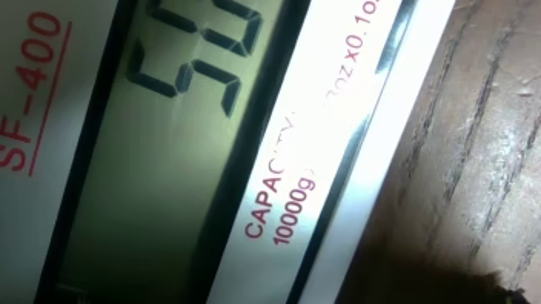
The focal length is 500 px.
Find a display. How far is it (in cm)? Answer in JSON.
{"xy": [209, 2], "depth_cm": 7.0}
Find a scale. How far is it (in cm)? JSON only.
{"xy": [94, 63], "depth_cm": 7.0}
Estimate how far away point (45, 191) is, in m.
0.073
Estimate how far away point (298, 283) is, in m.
0.081
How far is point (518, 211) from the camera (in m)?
0.092
